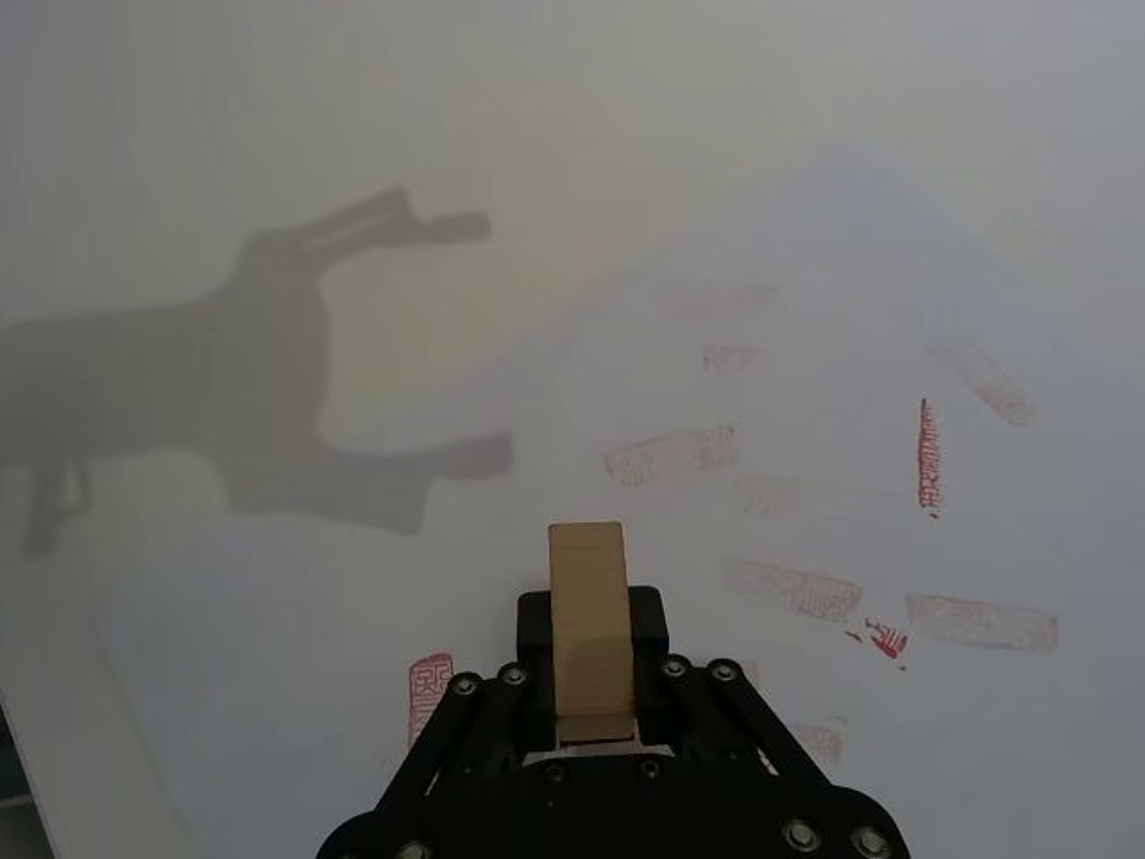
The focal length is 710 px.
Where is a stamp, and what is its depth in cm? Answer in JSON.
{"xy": [943, 618], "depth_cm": 19.7}
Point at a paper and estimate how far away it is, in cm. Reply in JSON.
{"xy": [865, 466], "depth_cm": 21.2}
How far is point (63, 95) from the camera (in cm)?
28.9
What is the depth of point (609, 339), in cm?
23.3
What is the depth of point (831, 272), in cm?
23.4
